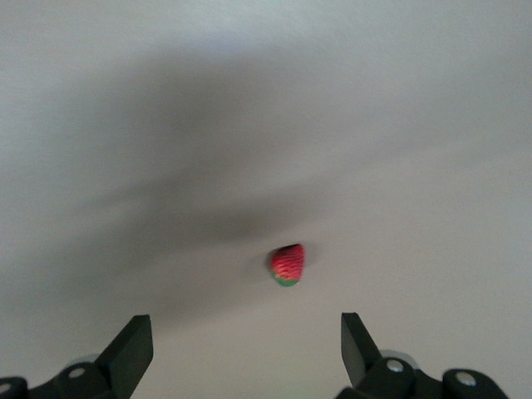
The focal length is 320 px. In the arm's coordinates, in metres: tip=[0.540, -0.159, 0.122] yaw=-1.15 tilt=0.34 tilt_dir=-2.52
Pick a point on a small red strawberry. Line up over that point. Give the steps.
Small red strawberry: at (288, 258)
Going straight down, the gripper lands at: (243, 205)
Error right in the picture ≈ 0.039 m
Error up in the picture ≈ -0.048 m
Picture right, in the arm's axes = (cos(yaw), sin(yaw)) = (cos(-1.15), sin(-1.15)) = (0.408, -0.913)
Picture up, in the arm's axes = (-sin(yaw), cos(yaw)) = (0.913, 0.408)
Move = error right × picture right + error up × picture up = 0.039 × (0.408, -0.913) + (-0.048) × (0.913, 0.408) = (-0.028, -0.055) m
Goal = tip + move = (0.540, -0.159) + (-0.028, -0.055) = (0.512, -0.214) m
Length of the move = √((-0.028)² + (-0.055)²) = 0.062 m
Lined up already (within 0.02 m)? 0.062 ≥ 0.02, so no
